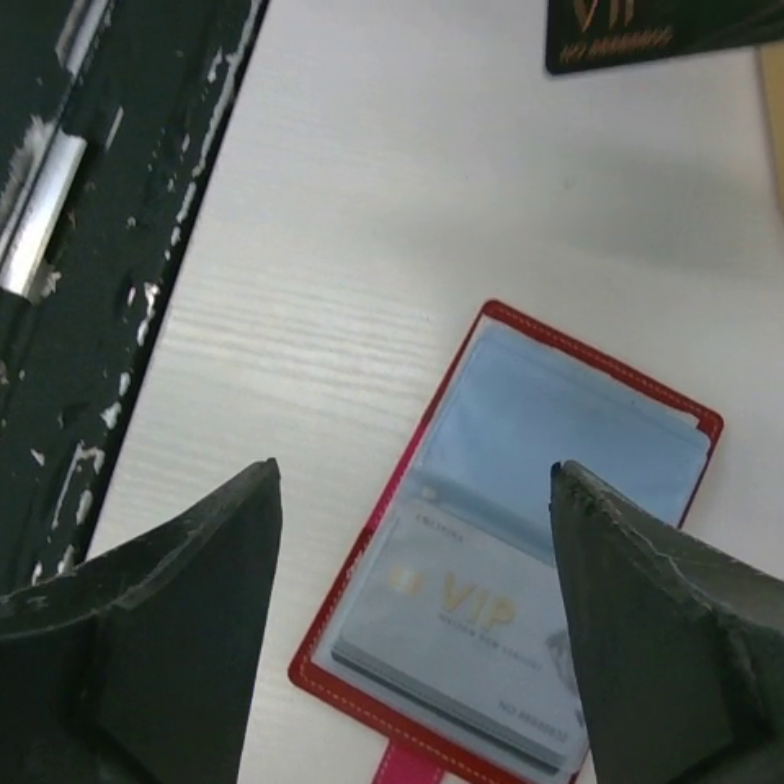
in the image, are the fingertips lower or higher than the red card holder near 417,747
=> Higher.
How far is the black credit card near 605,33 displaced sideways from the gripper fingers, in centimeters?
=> 4.0 cm to the right.
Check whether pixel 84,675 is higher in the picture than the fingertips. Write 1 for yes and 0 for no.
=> 0.
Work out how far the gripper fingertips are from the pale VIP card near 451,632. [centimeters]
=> 11.0 cm.
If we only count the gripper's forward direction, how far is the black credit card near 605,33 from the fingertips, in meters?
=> 0.069 m.
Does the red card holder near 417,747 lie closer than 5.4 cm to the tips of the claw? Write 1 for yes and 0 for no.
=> 0
